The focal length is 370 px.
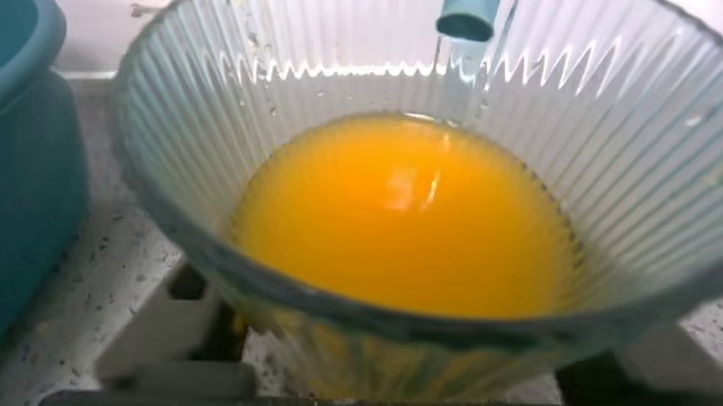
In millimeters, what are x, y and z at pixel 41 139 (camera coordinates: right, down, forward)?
(-95, -20, 108)

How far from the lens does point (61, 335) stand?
5.07 inches

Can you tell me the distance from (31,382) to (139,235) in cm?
6.0

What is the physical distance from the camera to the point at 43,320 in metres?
0.132

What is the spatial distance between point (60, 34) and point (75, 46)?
0.518ft

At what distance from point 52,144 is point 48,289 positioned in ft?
0.203

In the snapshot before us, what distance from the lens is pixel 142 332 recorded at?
6.9 centimetres

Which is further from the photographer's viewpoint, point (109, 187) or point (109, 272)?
point (109, 187)

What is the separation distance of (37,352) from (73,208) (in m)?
0.051

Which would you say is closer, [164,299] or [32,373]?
[164,299]

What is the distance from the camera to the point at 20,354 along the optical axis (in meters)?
0.125

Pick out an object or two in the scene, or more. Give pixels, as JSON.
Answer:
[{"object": "liquid", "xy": [401, 220]}]

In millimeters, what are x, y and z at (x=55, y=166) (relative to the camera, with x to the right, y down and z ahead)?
(-99, -13, 118)

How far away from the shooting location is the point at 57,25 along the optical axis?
10.5 centimetres

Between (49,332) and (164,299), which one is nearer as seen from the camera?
(164,299)

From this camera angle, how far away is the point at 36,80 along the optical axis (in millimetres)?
96

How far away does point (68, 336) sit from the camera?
0.422 feet

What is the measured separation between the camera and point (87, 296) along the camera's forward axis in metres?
0.138
